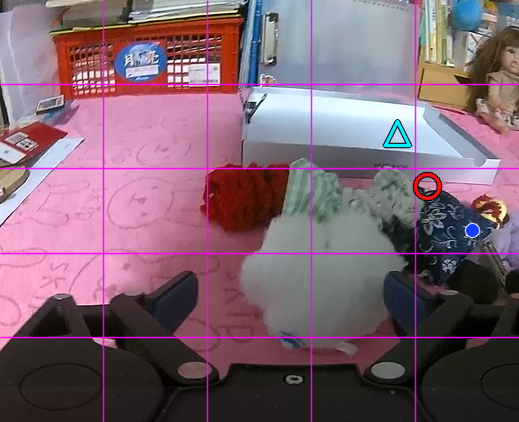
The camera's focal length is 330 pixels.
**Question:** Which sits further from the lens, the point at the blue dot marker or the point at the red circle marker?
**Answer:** The point at the red circle marker

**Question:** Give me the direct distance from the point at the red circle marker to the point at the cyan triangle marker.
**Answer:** ~14.7 centimeters

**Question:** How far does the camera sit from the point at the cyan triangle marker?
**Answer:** ~43.9 centimeters

